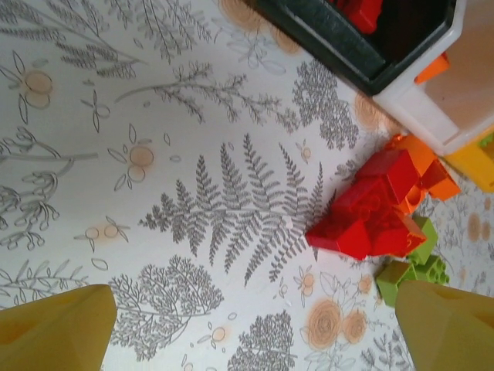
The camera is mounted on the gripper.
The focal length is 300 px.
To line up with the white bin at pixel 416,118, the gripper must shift right.
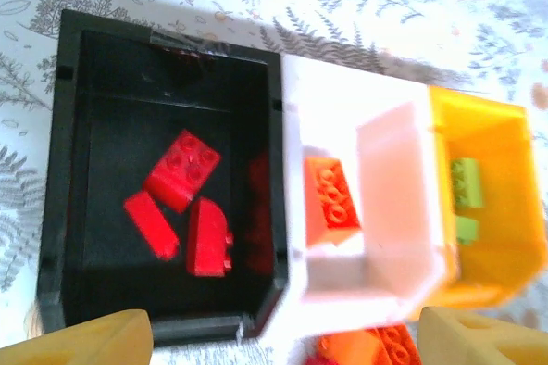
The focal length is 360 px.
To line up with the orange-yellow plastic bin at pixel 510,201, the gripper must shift right.
